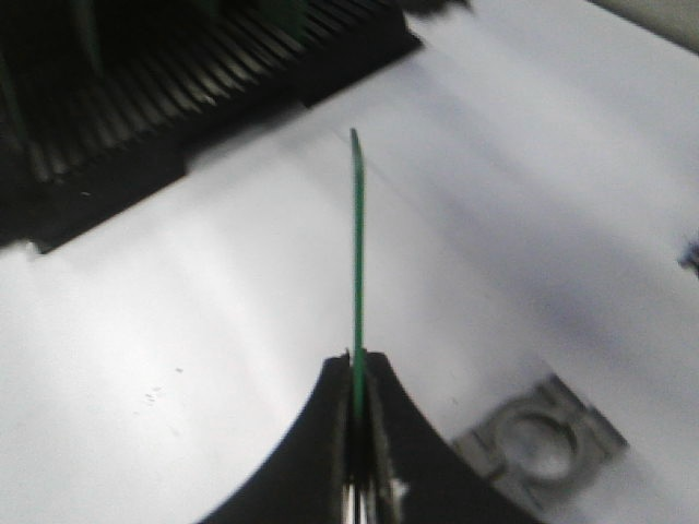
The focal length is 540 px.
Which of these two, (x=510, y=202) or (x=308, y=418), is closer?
(x=308, y=418)

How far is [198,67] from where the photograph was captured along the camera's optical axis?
13.09 inches

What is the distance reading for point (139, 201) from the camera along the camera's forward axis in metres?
0.322

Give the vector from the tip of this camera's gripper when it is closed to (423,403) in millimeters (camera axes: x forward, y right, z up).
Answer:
(117, 30, -35)

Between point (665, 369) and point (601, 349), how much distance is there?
25 millimetres

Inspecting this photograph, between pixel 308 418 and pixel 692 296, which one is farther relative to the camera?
pixel 692 296

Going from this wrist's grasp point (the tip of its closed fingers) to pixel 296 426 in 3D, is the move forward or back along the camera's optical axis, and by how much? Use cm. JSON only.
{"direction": "back", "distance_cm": 3.2}

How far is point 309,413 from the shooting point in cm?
8.9

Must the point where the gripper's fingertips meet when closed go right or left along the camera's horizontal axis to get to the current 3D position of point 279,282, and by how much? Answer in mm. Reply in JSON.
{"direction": "left", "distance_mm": 38}

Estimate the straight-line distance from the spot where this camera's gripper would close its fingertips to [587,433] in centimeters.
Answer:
13.3

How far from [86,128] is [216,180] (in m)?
0.078

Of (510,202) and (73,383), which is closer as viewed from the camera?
(73,383)

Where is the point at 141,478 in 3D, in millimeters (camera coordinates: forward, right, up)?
(231, -87, -98)

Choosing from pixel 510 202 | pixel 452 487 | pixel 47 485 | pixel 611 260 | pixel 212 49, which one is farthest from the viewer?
pixel 212 49

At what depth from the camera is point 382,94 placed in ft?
1.140

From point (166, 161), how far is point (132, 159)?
0.019 metres

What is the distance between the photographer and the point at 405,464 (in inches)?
2.89

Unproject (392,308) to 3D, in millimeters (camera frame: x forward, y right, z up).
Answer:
(260, 22, -28)

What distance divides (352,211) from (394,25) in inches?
5.39

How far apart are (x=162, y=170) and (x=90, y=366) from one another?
0.119m

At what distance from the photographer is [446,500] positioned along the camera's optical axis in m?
0.065

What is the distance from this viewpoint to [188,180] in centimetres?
32.6

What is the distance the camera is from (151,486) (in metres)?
0.229

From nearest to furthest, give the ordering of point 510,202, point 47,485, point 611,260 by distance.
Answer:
point 47,485 → point 611,260 → point 510,202

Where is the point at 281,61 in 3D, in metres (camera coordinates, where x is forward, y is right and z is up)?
(0.324, -0.039, 0.113)

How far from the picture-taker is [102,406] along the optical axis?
0.252m

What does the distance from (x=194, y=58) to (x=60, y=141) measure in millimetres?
94
